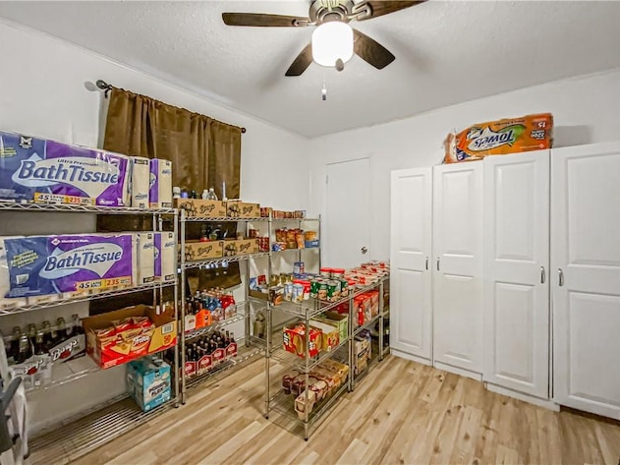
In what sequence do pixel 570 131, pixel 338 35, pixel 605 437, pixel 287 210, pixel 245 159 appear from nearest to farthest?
pixel 338 35 < pixel 605 437 < pixel 570 131 < pixel 245 159 < pixel 287 210

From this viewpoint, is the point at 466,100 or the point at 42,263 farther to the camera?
the point at 466,100

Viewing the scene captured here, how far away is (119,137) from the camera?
2057 millimetres

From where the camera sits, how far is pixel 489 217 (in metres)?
2.30

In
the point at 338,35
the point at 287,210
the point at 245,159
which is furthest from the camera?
the point at 287,210

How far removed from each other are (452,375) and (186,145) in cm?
312

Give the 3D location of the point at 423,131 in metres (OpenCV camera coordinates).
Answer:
(1.25, -1.11, 3.10)

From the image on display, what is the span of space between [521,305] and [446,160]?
136 centimetres

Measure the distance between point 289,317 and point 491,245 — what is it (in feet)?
5.99

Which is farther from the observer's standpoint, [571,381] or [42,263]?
[571,381]

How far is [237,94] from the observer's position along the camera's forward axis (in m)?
2.66

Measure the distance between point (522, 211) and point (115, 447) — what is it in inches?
127

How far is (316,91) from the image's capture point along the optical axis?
257cm

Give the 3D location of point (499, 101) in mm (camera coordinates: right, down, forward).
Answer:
(1785, -1230, 2673)

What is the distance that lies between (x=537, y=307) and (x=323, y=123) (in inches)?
109

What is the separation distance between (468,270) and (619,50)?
184 cm

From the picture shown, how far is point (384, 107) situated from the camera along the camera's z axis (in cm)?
295

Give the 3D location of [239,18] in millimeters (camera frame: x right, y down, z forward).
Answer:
(-340, -1027, 1354)

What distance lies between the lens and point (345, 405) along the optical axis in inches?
83.6

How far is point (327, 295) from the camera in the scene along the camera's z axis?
2133mm

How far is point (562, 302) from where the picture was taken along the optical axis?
6.72 feet

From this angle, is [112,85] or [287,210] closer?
[112,85]

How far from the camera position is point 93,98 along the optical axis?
2023 millimetres
